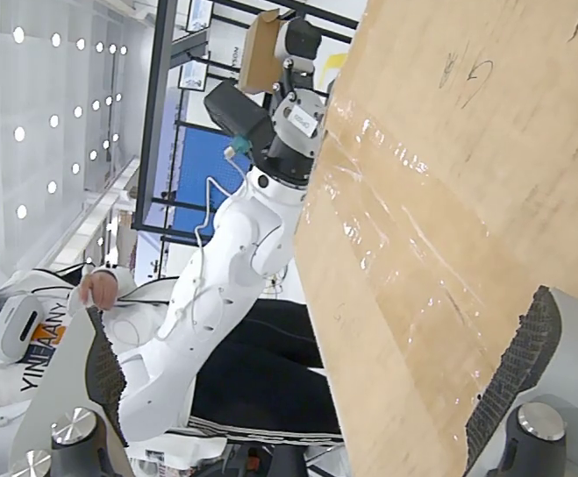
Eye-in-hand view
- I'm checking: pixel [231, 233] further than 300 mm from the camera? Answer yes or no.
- Yes.
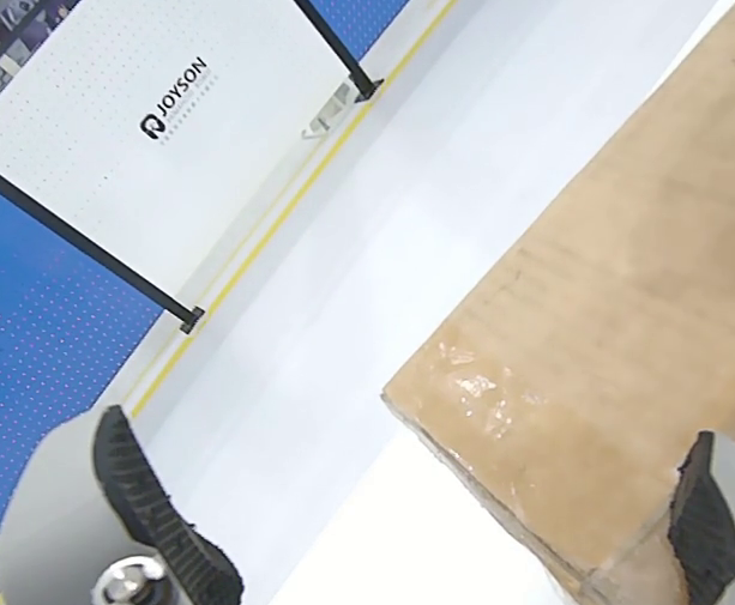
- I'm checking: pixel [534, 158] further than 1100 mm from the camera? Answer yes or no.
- Yes.
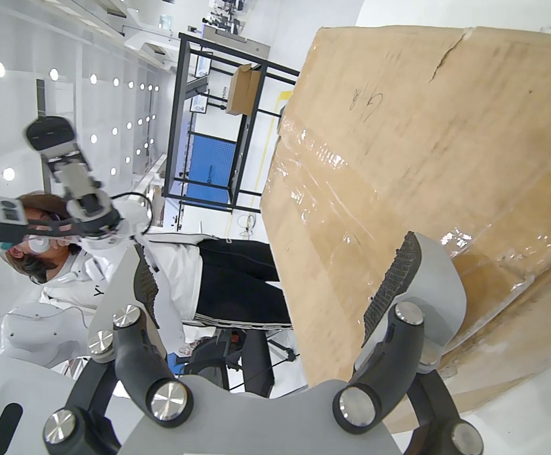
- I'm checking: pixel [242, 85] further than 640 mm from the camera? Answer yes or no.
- Yes.
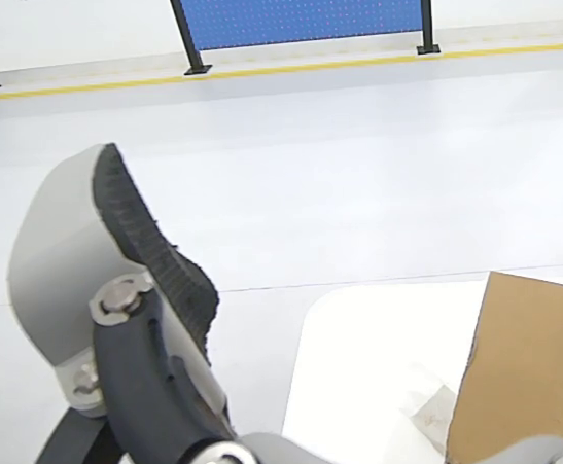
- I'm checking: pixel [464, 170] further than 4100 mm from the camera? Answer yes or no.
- No.
